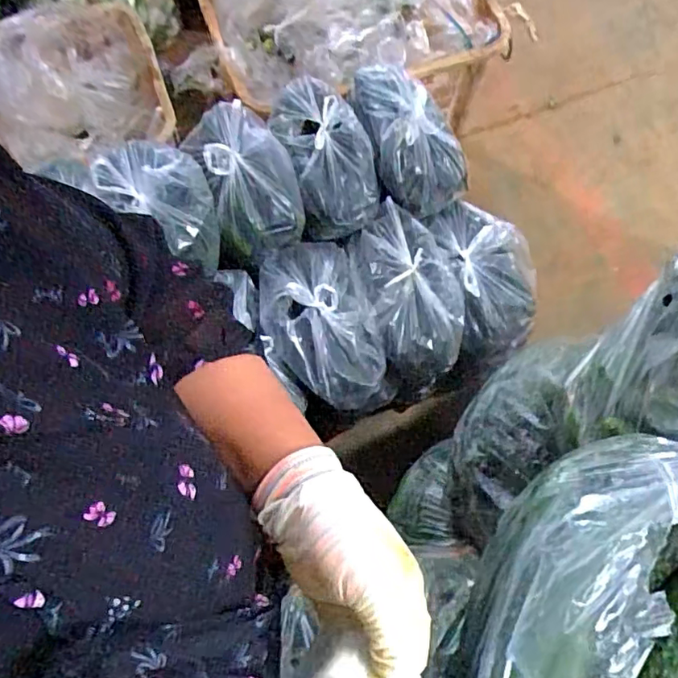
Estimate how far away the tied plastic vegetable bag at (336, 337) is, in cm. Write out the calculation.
Endpoints: (290, 245), (350, 413)
Real size ≈ 33.4 cm
Size in the image = √((350 - 290)² + (413 - 245)²) = 178 px
Focal length ≈ 560 px
Distance = focal length × real size / size in the image = 560 × 33.4 / 178 = 105.1 cm
